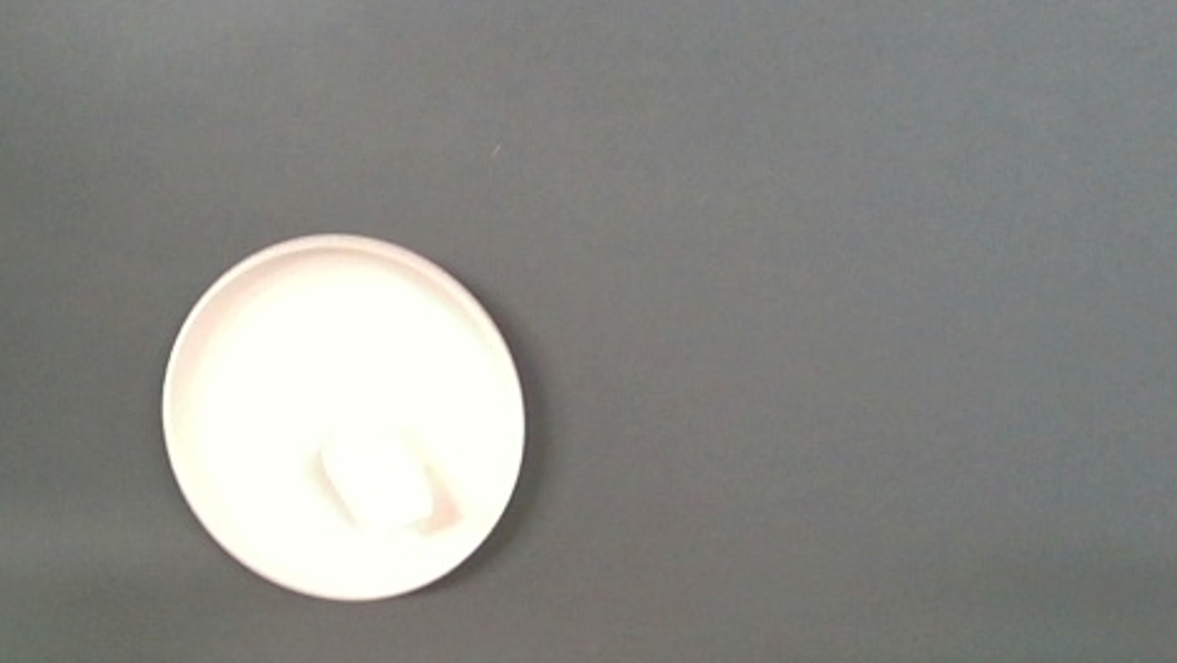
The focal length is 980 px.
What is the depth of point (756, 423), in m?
0.524
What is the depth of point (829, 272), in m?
0.500
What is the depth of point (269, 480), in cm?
55.2
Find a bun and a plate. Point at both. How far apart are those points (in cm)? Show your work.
Bun: at (380, 483), depth ≈ 51.8 cm
Plate: at (262, 375), depth ≈ 53.8 cm
Offset across the image ≈ 9.0 cm
Depth offset = 53.8 − 51.8 = 2.0 cm
Distance = √(offset across the image² + depth offset²) = √(9.0² + 2.0²) = 9.2 cm
